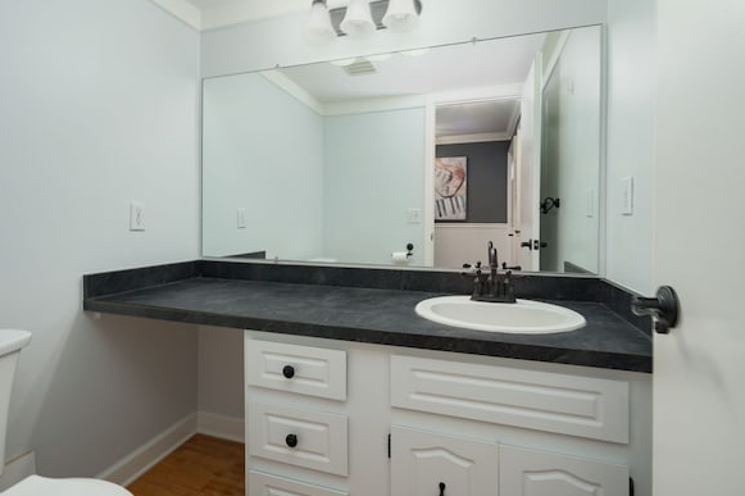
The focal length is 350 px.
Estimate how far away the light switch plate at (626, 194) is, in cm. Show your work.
Endpoints: (626, 176), (626, 215)
Actual size ≈ 12.2 cm
Size in pixels = 215 − 176 = 39 px
Depth = focal length × actual size ÷ size in pixels = 350 × 12.2 ÷ 39 = 109.5 cm
